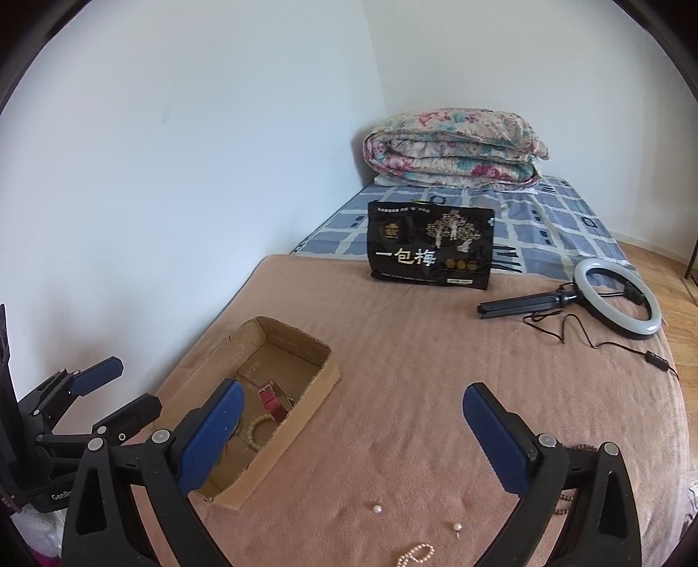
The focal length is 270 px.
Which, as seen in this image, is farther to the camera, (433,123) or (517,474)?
(433,123)

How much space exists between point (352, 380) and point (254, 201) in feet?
1.612

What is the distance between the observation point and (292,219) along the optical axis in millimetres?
745

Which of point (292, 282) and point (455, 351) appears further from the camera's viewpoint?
point (292, 282)

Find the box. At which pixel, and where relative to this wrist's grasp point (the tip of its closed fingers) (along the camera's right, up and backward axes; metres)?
[288,332], offset (-0.095, -0.007, -0.264)

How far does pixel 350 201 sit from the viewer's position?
3.285ft

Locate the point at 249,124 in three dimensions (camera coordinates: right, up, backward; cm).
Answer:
(-25.0, 43.7, -51.7)

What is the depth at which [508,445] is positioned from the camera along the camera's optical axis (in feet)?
0.217

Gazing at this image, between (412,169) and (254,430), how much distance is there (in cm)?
101.5

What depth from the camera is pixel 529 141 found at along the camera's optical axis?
663 millimetres

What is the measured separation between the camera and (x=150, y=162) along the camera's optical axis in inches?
13.13

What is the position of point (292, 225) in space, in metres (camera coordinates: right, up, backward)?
(-0.172, 0.225, -0.745)

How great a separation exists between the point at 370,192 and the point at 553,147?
1076 mm

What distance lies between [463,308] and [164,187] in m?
0.594

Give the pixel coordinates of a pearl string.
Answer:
(417, 554)

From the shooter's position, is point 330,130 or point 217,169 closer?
point 217,169

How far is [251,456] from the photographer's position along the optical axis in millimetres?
293

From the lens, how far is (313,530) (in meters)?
0.217

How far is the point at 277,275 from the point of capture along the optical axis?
1.990 ft
